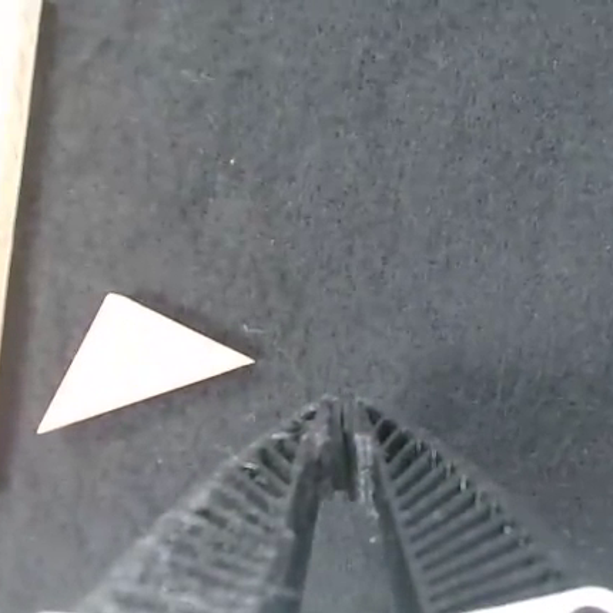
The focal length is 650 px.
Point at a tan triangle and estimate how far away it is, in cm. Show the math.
Location: (134, 364)
Endpoints: (111, 294), (146, 398)
Span in the image = sqrt((146 - 111)^2 + (398 - 294)^2) = 110 px
True span ≈ 2.5 cm
Distance = focal length * true span / span in the image = 650 * 2.5 / 110 = 14.8 cm
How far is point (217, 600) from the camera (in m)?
0.082
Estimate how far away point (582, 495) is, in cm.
16.4
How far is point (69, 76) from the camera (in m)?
0.158
